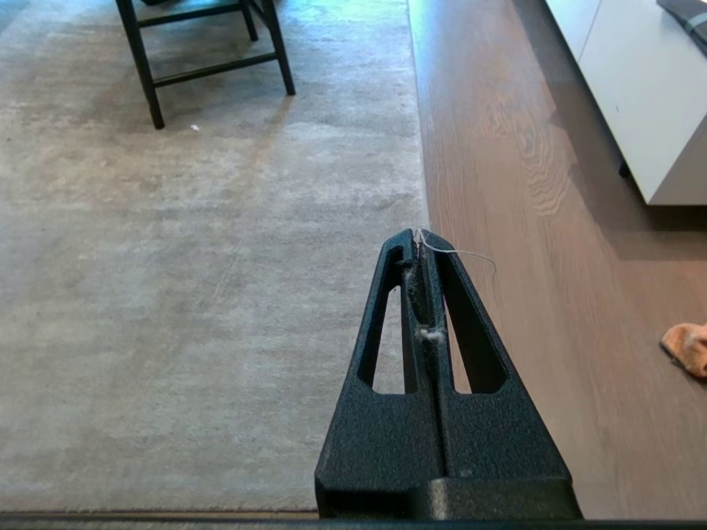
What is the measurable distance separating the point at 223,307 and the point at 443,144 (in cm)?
74.0

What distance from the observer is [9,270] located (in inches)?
42.92

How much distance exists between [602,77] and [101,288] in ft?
4.382

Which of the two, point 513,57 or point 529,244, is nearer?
point 529,244

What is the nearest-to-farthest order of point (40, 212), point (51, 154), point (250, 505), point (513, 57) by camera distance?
point (250, 505)
point (40, 212)
point (51, 154)
point (513, 57)

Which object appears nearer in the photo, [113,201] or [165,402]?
[165,402]

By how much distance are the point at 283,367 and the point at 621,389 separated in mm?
643

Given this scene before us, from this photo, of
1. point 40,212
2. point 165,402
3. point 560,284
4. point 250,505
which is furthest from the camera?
point 40,212

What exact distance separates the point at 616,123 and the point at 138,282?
1.193m

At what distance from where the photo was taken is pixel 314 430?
845mm

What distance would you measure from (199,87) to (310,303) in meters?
0.883

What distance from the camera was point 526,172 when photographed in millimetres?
1256

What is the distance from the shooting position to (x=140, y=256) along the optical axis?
1105mm

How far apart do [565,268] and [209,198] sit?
864 millimetres

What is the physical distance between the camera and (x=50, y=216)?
1.189 m

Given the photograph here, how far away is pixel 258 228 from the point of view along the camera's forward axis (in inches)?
45.19

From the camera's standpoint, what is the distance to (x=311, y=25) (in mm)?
1751

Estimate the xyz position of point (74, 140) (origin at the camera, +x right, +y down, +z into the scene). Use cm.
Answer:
(-77.2, -34.5, 136.9)

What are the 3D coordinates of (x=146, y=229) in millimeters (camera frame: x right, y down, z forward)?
(-486, -82, 1155)

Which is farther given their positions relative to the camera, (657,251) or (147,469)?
(657,251)

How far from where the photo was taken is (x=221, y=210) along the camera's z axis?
118.5cm

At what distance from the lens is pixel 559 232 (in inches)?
44.15

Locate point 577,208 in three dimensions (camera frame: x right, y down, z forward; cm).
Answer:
(56.0, -13.9, 117.2)
